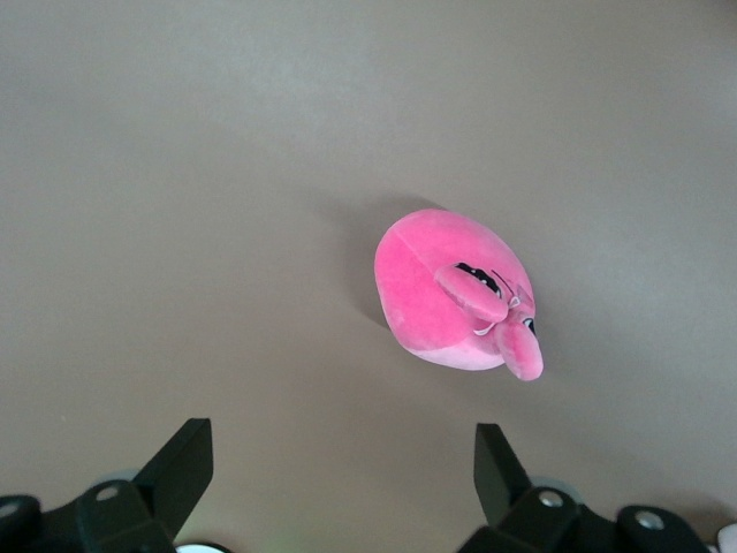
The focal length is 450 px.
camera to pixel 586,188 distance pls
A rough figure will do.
approx. 50 centimetres

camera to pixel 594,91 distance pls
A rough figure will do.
approx. 47 centimetres

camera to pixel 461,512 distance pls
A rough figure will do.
approx. 61 centimetres

